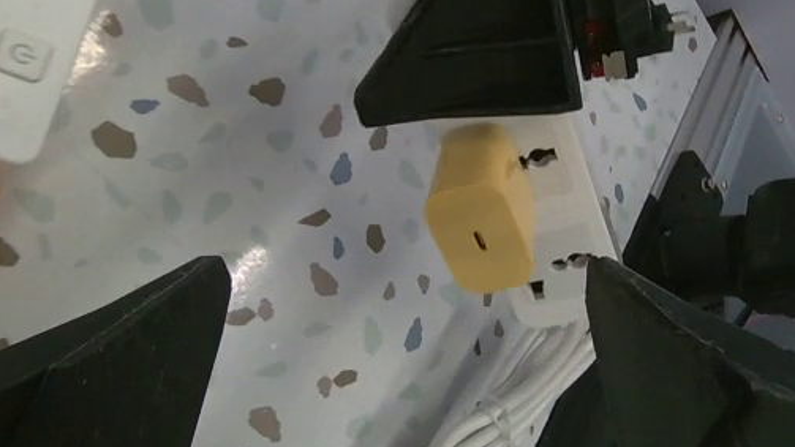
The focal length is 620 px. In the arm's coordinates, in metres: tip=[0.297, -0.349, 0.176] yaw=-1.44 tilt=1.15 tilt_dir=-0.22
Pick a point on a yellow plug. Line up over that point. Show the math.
Yellow plug: at (479, 209)
Going straight down, the gripper lands at: (192, 274)
Offset right in the picture: about 0.040 m
Offset up in the picture: about 0.019 m
Picture right, in the arm's axes = (cos(yaw), sin(yaw)) = (cos(-1.44), sin(-1.44)) = (0.130, -0.991)
Picture up, in the arm's axes = (-sin(yaw), cos(yaw)) = (0.991, 0.130)
Move = offset right * picture right + offset up * picture up = 0.040 * (0.130, -0.991) + 0.019 * (0.991, 0.130) = (0.024, -0.037) m
Target = tip + move = (0.297, -0.349) + (0.024, -0.037) = (0.321, -0.386) m
Distance to move = sqrt(0.024^2 + (-0.037)^2) = 0.044 m
Lined up to begin with (within 0.02 m)? 0.044 >= 0.02, so no
